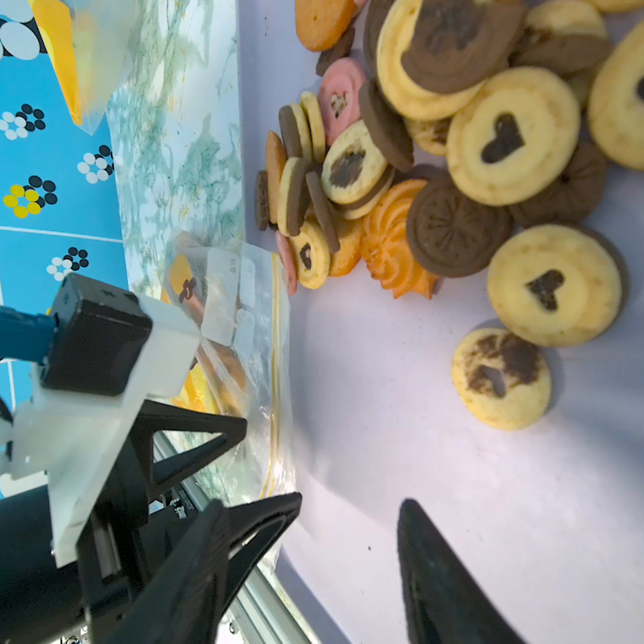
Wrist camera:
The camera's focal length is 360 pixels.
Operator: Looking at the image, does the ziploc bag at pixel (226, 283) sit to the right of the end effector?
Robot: No
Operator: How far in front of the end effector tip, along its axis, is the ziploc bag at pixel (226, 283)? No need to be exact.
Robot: Approximately 0.18 meters
